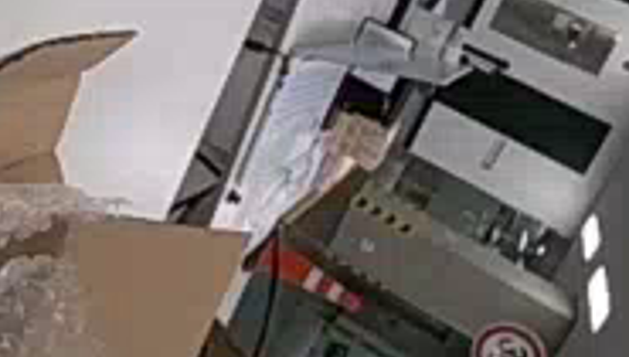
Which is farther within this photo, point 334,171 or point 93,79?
point 334,171

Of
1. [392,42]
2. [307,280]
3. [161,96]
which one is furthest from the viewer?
[307,280]

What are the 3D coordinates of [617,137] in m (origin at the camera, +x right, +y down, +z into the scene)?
(3.830, -0.548, 9.679)

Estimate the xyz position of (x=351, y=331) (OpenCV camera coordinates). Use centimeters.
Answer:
(50.7, 217.3, 1096.5)

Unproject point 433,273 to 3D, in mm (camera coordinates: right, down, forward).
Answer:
(1305, 1040, 8518)

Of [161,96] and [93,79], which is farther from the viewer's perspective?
[161,96]

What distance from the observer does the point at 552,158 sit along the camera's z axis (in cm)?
1000.6

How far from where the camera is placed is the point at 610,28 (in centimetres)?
930.2

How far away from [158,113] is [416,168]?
32.931 feet

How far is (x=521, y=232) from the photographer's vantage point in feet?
33.59

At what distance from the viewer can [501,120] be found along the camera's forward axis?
1004.0 cm

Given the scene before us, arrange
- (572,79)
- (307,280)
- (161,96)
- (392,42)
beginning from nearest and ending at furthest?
(161,96) < (392,42) < (307,280) < (572,79)

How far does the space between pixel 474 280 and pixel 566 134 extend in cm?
270.5

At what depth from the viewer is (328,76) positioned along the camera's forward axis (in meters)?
1.38

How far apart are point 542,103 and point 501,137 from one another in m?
0.68

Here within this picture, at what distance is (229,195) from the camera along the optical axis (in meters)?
1.18

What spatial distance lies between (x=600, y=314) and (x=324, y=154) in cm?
628.5

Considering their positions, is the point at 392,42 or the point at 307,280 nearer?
the point at 392,42

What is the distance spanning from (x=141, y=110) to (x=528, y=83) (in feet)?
32.15

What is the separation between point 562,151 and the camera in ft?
32.62

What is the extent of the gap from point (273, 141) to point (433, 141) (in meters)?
9.12

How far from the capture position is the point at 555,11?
941.5 cm

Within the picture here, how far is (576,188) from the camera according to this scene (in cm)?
989.5
